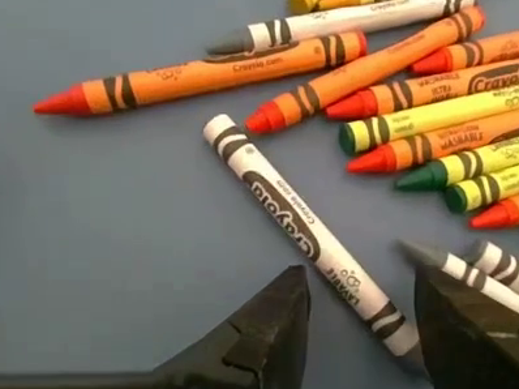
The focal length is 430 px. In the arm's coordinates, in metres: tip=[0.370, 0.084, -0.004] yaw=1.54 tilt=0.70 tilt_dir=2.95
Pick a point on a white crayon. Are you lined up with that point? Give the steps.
White crayon: at (300, 233)
Where the gripper would land if lowered straight down: (361, 292)
Gap right in the picture ≈ -0.016 m
Gap up in the picture ≈ 0.015 m
Picture right, in the arm's axes = (cos(yaw), sin(yaw)) = (cos(1.54), sin(1.54)) = (0.031, 1.000)
Picture up, in the arm's axes = (-sin(yaw), cos(yaw)) = (-1.000, 0.031)
Move = gap right * picture right + gap up * picture up = -0.016 * (0.031, 1.000) + 0.015 * (-1.000, 0.031) = (-0.015, -0.016) m
Goal = tip + move = (0.370, 0.084) + (-0.015, -0.016) = (0.355, 0.068) m
Distance to move = sqrt((-0.015)^2 + (-0.016)^2) = 0.022 m
Lined up (within 0.02 m)? 0.022 >= 0.02, so no
